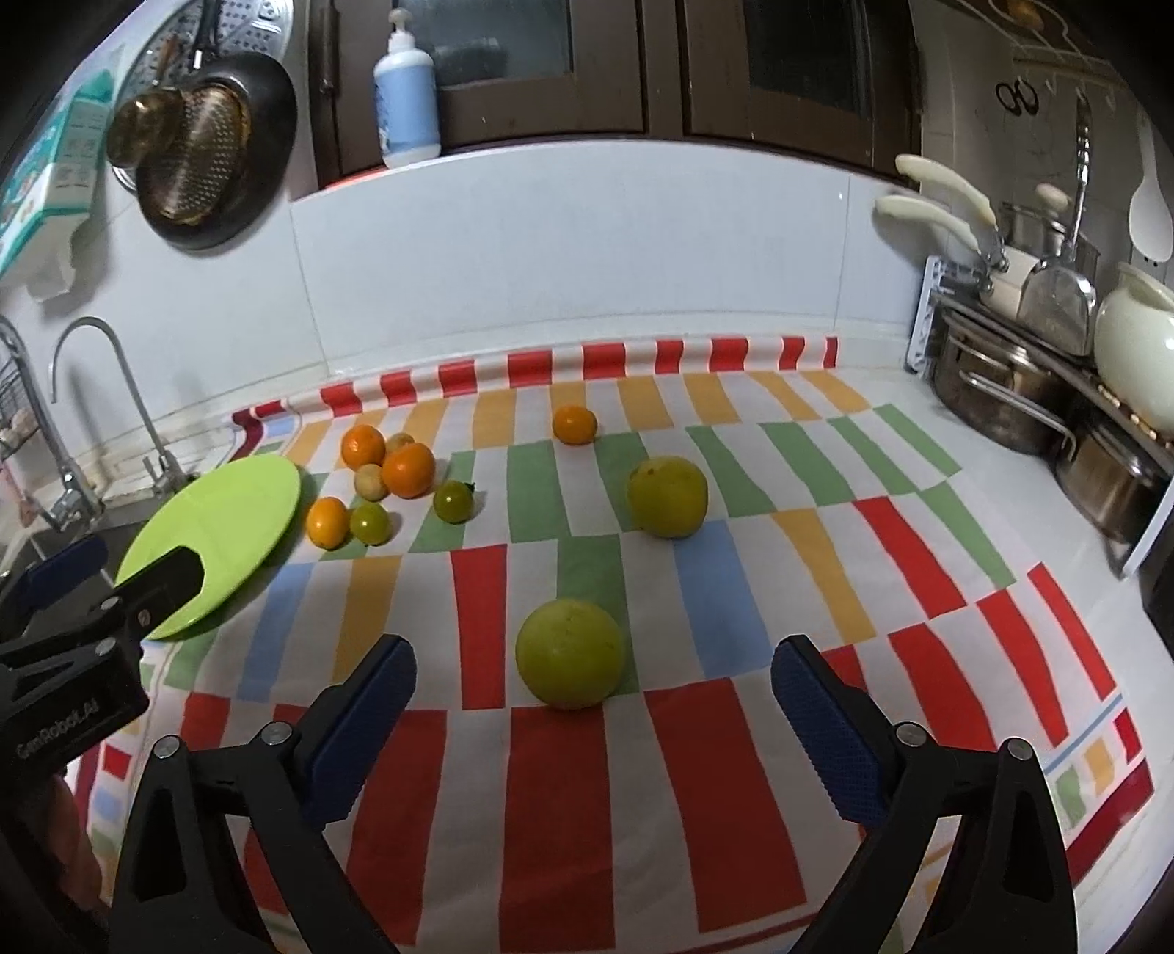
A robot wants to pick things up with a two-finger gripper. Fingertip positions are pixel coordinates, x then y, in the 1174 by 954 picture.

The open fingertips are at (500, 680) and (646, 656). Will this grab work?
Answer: Yes

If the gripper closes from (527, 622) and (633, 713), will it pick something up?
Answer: Yes

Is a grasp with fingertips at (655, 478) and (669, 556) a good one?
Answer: Yes

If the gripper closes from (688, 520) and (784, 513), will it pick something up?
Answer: No

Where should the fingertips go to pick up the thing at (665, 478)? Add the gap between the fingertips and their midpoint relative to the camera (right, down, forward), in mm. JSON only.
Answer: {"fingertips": [[616, 511], [715, 506]], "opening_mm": 62, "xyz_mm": [44, 3, 274]}

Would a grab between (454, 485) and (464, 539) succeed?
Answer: Yes

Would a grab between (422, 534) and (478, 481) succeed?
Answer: Yes

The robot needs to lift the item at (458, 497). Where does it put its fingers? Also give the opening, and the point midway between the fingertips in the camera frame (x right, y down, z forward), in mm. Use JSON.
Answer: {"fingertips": [[431, 526], [484, 492]], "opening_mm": 46, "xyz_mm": [-92, 3, 300]}

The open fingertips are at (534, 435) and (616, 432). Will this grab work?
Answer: Yes

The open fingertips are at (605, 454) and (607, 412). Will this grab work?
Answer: No

